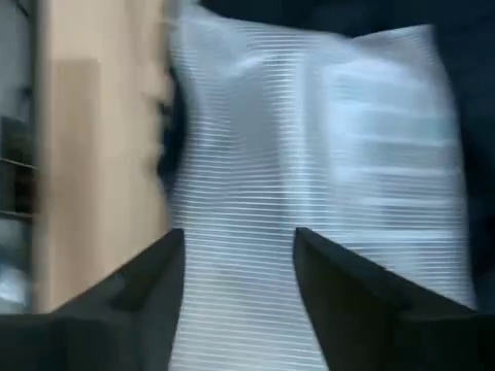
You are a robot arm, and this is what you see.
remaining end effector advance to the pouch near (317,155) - 4.4 in
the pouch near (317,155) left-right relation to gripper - right
